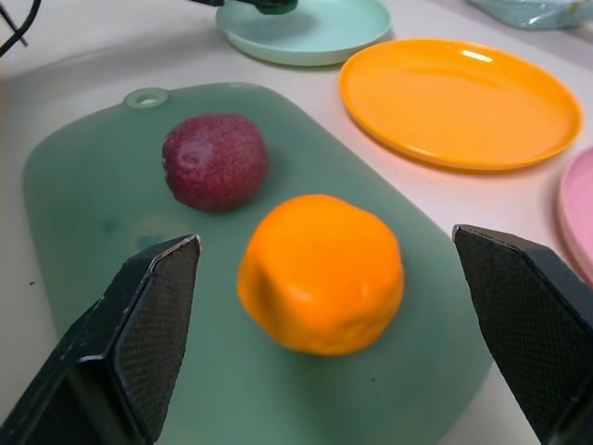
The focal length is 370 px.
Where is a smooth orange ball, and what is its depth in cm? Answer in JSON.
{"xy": [321, 273], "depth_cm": 13.9}
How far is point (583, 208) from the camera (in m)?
0.23
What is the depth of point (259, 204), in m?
0.24
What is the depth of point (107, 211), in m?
0.23
